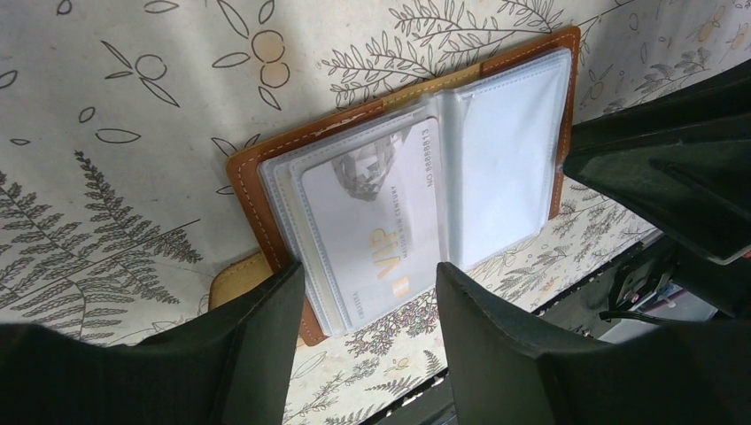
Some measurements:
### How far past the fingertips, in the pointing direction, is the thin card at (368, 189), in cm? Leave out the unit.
1.7

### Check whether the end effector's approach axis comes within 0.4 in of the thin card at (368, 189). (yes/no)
No.

